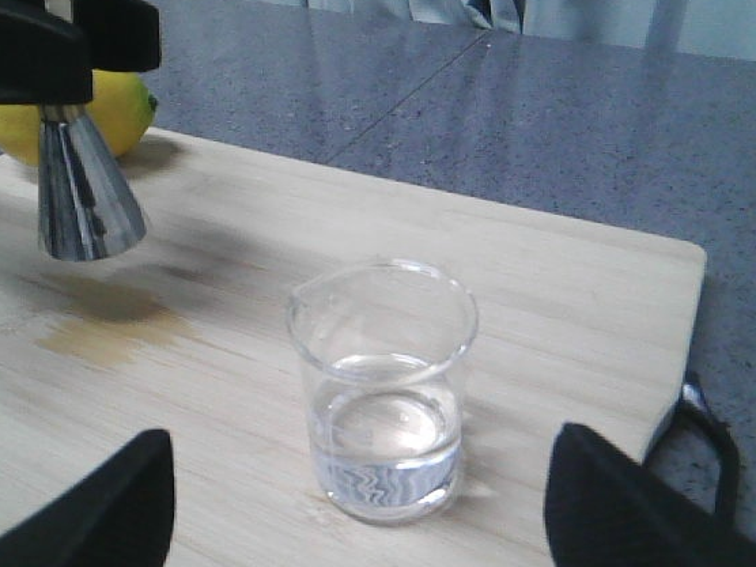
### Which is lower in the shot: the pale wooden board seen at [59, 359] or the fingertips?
the fingertips

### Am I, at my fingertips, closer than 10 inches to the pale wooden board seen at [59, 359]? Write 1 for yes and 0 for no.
1

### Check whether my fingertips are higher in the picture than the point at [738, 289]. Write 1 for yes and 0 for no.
0

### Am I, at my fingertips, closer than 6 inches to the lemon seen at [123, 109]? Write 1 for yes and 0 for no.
0

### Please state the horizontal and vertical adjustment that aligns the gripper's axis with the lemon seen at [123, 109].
4.9 inches left, 1.5 inches up

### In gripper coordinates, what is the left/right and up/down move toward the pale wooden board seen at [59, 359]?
4.4 inches left, 1.5 inches down

